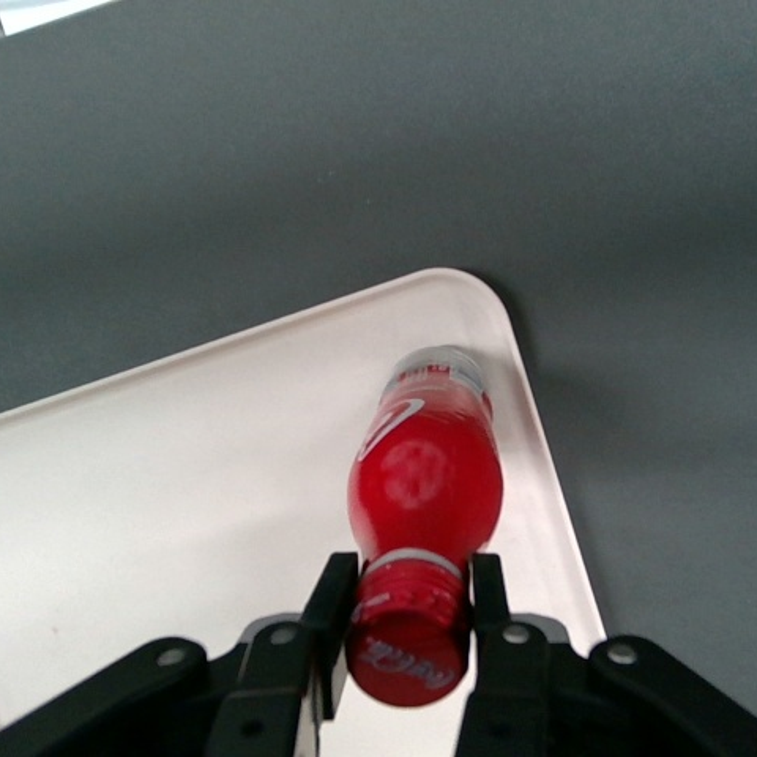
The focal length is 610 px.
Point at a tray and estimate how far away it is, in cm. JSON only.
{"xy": [115, 513], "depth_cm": 33.2}
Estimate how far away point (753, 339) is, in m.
0.285
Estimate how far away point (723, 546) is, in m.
0.300
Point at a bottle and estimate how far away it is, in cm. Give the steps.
Pixel: (425, 477)
Edges: (352, 525), (493, 526)
Apparent span = sqrt((493 - 352)^2 + (526 - 525)^2) = 141 px
Real span: about 4.2 cm
Depth = focal length * real span / apparent span = 610 * 4.2 / 141 = 18.2 cm
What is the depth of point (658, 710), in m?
0.088
